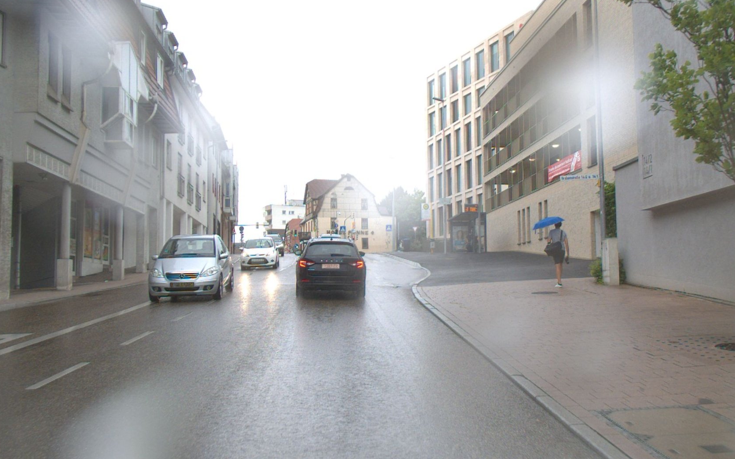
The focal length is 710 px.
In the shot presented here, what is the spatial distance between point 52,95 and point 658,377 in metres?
17.0

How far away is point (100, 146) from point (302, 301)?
10461 millimetres

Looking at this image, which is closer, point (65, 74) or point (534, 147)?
point (65, 74)

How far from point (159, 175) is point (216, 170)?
21.5 m

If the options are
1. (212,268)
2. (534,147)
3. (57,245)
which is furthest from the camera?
(534,147)

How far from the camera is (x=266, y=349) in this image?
31.8ft

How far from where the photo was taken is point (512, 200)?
49182 mm

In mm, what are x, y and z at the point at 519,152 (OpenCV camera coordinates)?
(10139, -4887, 47332)

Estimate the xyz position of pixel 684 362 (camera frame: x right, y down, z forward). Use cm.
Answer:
(353, 141, 792)

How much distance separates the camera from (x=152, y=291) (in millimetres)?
20574

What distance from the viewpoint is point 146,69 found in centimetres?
2795

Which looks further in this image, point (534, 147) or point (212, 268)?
point (534, 147)

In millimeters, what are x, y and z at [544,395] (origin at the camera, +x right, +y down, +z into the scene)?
(1686, 1508, 6750)

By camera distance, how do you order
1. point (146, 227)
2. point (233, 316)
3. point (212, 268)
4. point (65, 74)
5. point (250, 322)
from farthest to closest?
point (146, 227) > point (65, 74) > point (212, 268) > point (233, 316) > point (250, 322)

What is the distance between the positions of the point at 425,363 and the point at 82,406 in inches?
161

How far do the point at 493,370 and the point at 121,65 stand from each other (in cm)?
1900

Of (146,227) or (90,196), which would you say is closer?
(90,196)

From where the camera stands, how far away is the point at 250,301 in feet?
55.6

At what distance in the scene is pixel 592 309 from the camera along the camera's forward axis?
13.8m

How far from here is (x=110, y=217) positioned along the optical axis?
31.7m

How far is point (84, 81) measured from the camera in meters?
21.8

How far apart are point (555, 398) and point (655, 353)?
99.7 inches

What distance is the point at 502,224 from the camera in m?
51.9
